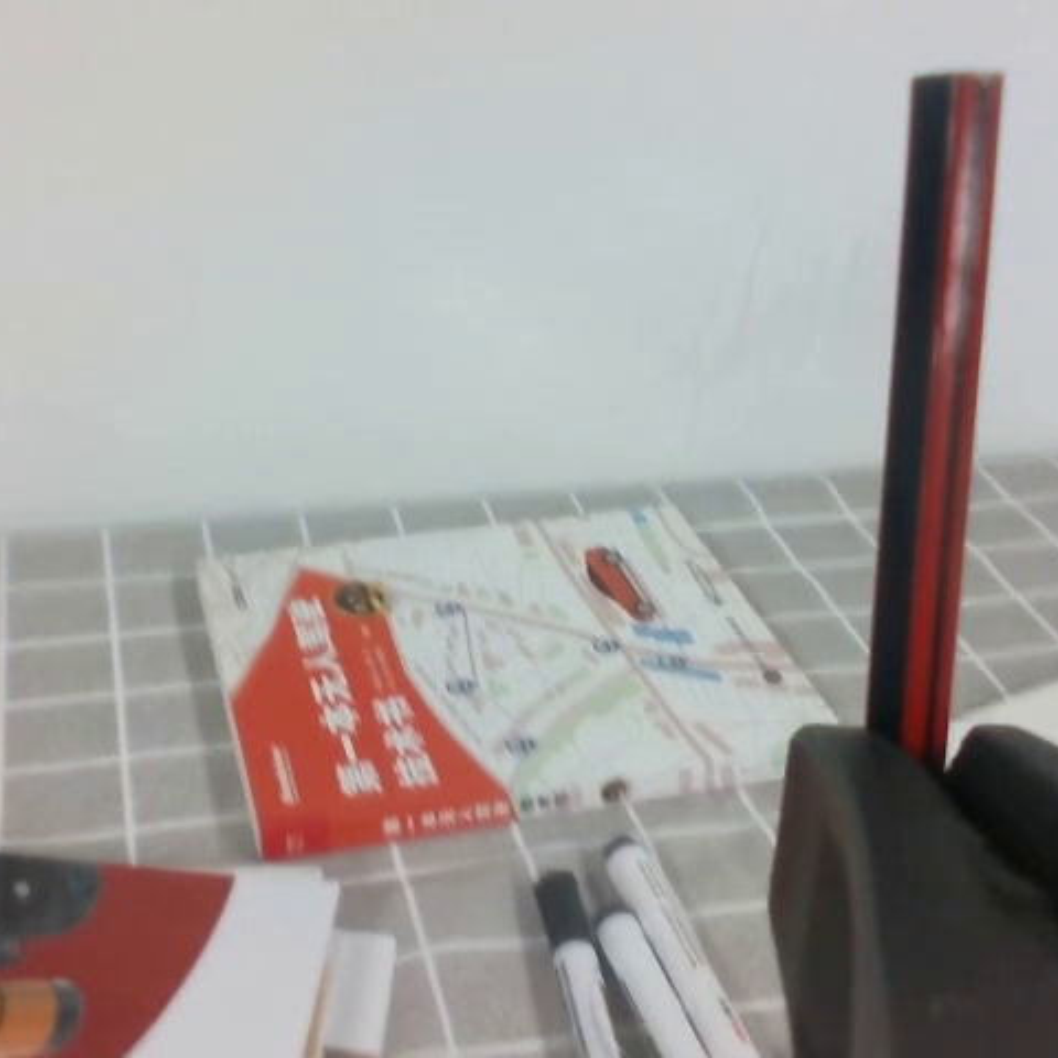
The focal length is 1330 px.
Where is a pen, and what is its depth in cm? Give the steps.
Position in the image: (933, 422)
Edge pixels: (908, 752), (958, 73)
Size in pixels = √((958 − 908)² + (752 − 73)²) = 681 px
True size ≈ 5.3 cm
Distance = focal length × true size / size in pixels = 1330 × 5.3 / 681 = 10.4 cm
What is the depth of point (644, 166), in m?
0.621
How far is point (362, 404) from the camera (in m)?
0.666
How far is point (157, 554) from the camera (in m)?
0.658
